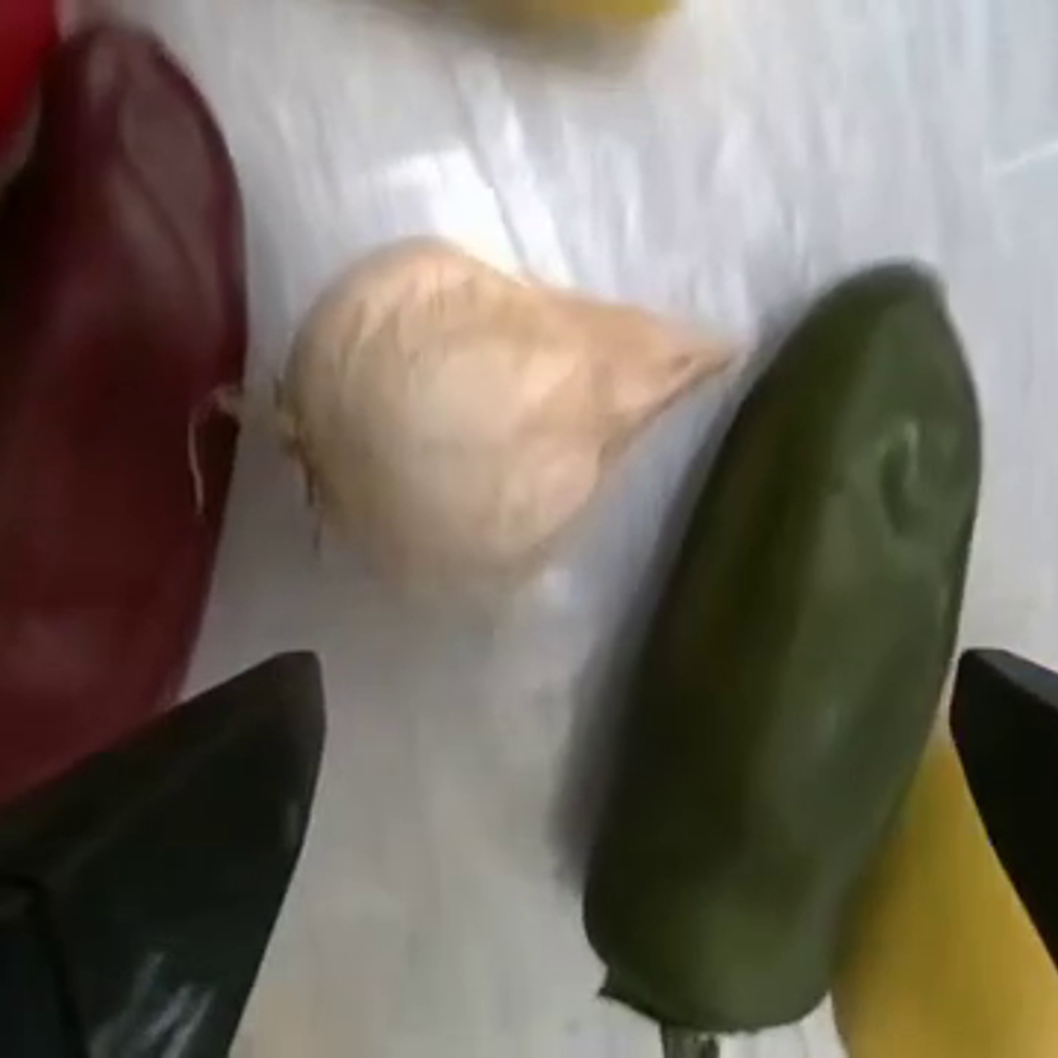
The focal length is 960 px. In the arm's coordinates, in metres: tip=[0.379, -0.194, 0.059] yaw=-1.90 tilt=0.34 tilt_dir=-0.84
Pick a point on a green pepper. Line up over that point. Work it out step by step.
Green pepper: pixel (794, 677)
Spot straight below the gripper: (553, 616)
Offset right in the image ~ 0.034 m
Offset up in the image ~ -0.005 m
Image right, in the arm's axes = (cos(yaw), sin(yaw)) = (cos(-1.90), sin(-1.90)) = (-0.323, -0.946)
Image up, in the arm's axes = (-sin(yaw), cos(yaw)) = (0.946, -0.323)
Move = offset right * image right + offset up * image up = 0.034 * (-0.323, -0.946) + (-0.005) * (0.946, -0.323) = (-0.016, -0.031) m
Goal = tip + move = (0.379, -0.194) + (-0.016, -0.031) = (0.363, -0.225) m
Length of the move = sqrt((-0.016)**2 + (-0.031)**2) = 0.035 m
Lined up before the move (within 0.02 m)? 0.035 >= 0.02, so no
